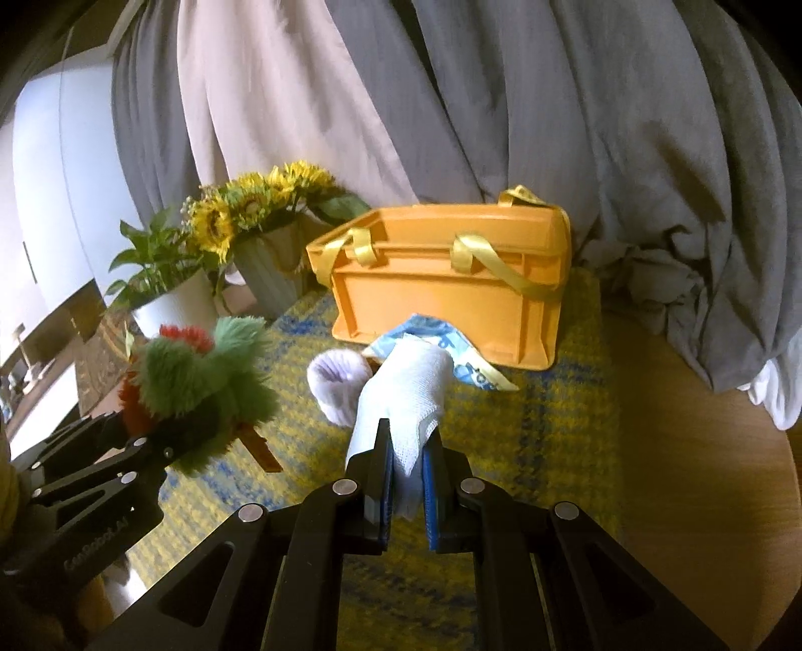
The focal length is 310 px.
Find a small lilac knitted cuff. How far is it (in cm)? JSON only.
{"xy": [336, 386], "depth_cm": 27.1}
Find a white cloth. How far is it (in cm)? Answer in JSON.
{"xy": [406, 401], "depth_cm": 11.7}
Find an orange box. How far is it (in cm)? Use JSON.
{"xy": [446, 296], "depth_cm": 31.1}
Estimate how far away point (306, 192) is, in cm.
44.3
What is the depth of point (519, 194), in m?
0.356
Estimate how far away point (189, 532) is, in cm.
19.9
